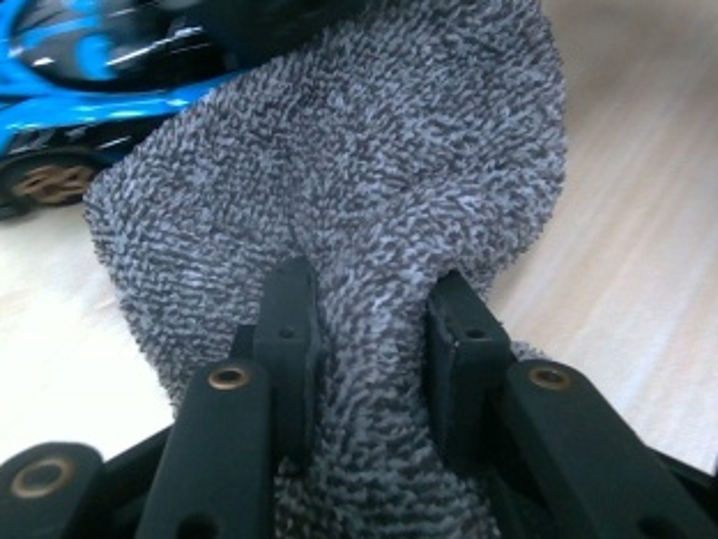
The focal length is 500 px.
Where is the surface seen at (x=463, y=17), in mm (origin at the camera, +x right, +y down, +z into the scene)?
(19, -47, 94)

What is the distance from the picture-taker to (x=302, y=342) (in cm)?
6.9

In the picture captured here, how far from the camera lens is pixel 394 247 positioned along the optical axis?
8.2 centimetres

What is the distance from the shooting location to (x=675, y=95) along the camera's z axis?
0.537ft

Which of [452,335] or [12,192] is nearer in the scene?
[452,335]

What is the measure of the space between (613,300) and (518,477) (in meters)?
0.088

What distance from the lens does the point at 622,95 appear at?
161 millimetres

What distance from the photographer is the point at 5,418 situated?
105mm

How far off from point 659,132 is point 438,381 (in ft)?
0.420

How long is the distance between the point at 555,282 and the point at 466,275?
0.059 m

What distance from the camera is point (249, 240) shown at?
92 mm

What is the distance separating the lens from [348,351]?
0.248 ft

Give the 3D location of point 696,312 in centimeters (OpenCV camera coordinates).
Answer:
(8.9, 1.1, 14.1)

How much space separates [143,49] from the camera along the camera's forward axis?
4.25 inches

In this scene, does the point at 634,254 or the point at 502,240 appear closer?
the point at 502,240

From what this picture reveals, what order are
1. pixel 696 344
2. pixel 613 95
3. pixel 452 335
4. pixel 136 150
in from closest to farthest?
1. pixel 452 335
2. pixel 136 150
3. pixel 696 344
4. pixel 613 95

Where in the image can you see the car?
[19,84]

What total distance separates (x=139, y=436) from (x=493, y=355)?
0.270 ft
